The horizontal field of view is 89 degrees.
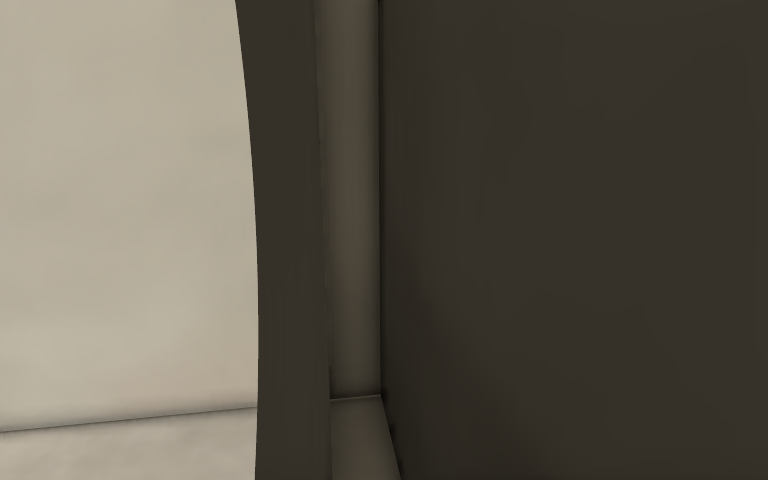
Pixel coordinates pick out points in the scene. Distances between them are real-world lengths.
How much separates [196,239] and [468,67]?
558 mm

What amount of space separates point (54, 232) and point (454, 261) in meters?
0.663

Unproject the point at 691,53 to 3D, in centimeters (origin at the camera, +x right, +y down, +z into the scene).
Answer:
(8.1, -4.9, 10.2)

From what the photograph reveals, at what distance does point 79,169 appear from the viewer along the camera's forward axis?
606 millimetres

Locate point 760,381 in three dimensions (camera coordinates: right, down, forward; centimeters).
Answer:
(8.6, 3.2, 8.9)

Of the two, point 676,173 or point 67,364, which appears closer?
point 676,173

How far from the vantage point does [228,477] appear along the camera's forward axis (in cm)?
57.9

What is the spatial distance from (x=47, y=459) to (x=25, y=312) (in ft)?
0.775

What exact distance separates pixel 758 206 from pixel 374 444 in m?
0.662

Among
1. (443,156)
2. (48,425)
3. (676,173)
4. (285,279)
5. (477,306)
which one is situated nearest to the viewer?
(285,279)

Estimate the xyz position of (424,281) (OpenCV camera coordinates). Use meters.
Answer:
(0.041, 0.042, 0.391)

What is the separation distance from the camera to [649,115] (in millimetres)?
116

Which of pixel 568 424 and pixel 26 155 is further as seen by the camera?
pixel 26 155

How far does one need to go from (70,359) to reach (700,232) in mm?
865

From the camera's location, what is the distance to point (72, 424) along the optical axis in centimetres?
69.3

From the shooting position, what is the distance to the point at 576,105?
149mm

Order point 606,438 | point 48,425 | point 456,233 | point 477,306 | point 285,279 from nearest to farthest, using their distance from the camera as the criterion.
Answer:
point 285,279 < point 606,438 < point 477,306 < point 456,233 < point 48,425

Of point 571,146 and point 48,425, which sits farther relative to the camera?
point 48,425

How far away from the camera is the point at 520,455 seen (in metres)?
0.204

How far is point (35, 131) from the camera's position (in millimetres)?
586

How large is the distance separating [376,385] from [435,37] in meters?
0.641

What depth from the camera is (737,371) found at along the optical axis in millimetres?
94

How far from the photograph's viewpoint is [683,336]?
0.353 ft
